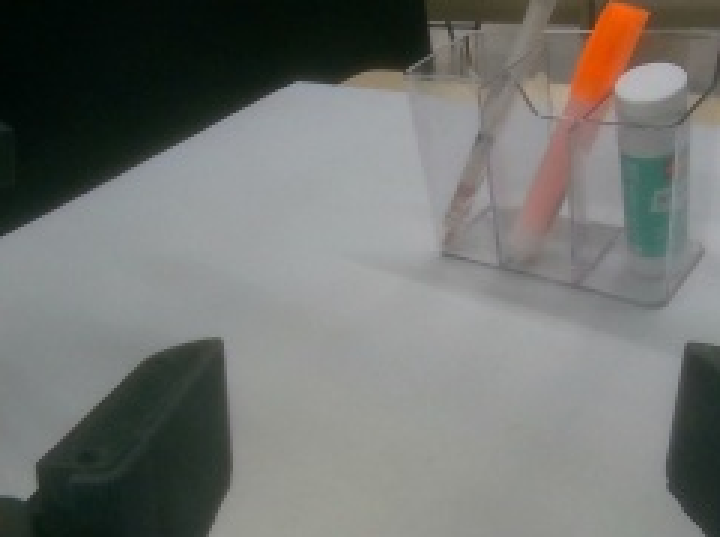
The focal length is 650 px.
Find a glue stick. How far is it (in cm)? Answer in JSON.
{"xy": [652, 85], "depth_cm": 24.0}
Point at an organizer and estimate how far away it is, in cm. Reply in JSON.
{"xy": [622, 258], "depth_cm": 28.4}
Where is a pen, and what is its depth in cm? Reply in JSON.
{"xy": [494, 114], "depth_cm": 28.1}
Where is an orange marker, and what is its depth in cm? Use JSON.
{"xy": [622, 19], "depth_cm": 26.9}
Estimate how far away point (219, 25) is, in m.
1.029
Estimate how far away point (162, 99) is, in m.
0.976
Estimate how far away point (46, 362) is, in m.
0.356
